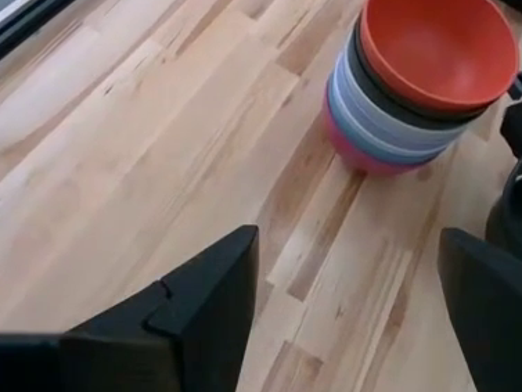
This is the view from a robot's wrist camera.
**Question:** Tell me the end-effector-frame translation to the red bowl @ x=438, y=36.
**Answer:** 11.4 cm right; 2.9 cm up; 38.2 cm forward

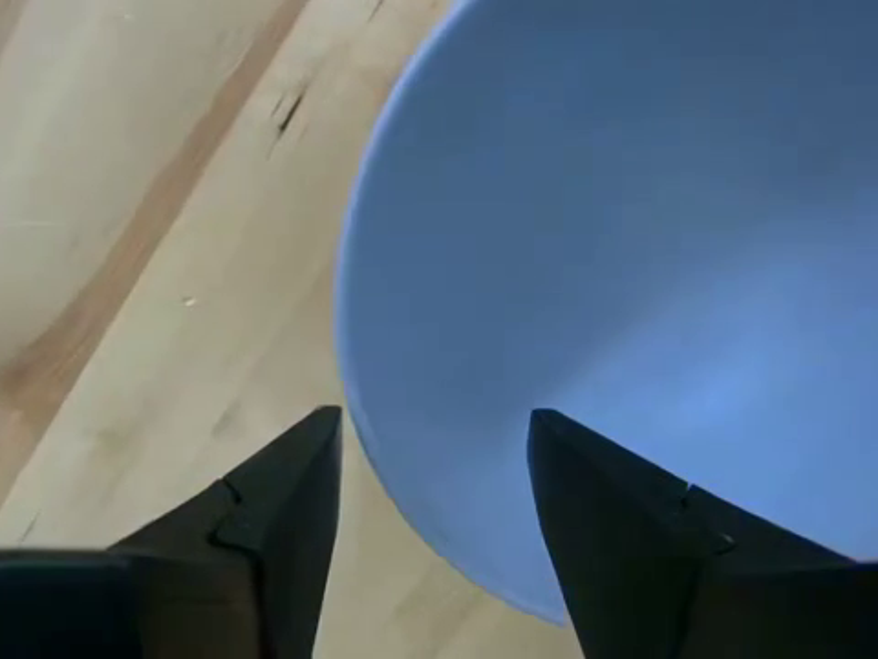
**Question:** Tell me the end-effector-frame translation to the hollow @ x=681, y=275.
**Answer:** 6.3 cm right; 1.8 cm up; 5.0 cm forward

